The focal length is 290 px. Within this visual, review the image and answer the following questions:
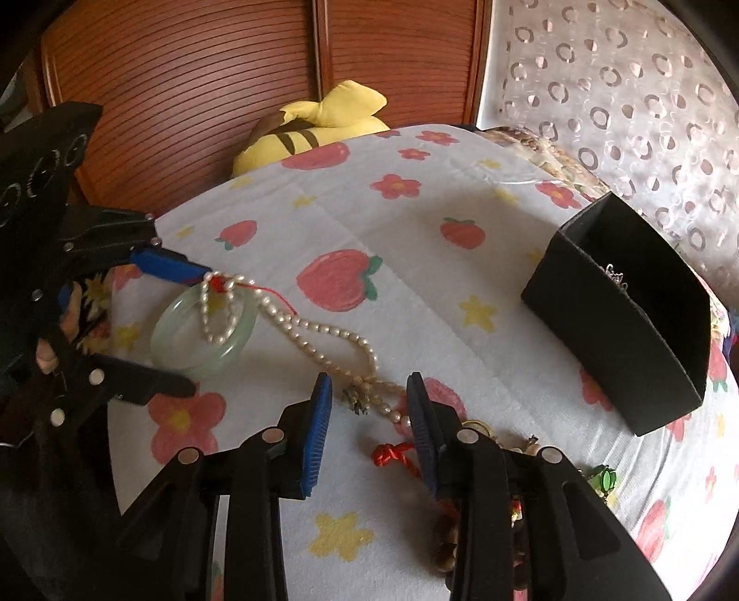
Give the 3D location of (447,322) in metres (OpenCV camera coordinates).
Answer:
(0.044, 0.006, 0.154)

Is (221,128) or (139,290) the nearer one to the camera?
(139,290)

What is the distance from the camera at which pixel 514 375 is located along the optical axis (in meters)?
0.13

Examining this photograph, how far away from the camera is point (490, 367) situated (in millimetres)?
138

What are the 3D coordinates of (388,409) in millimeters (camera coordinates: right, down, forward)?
(9, 46, 127)

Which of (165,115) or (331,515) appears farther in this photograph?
(165,115)

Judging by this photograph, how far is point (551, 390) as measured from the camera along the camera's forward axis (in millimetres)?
127

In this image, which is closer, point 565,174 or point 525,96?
point 565,174

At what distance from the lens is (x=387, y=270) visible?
0.18 m

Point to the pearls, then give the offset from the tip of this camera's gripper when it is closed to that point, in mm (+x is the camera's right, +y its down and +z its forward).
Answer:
(323,331), offset (-26, -26, 23)

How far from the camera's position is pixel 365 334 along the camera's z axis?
151 millimetres

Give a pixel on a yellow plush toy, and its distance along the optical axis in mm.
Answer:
(319, 123), 527 mm

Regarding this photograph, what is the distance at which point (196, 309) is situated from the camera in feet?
0.52

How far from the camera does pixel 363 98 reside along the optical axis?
483 millimetres

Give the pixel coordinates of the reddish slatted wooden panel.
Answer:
[184, 93]

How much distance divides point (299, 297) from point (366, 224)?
78 mm

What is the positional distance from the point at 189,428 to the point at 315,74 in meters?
0.87

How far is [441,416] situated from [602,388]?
0.12m

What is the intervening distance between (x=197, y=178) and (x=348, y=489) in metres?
0.80

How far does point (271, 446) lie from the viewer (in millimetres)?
71
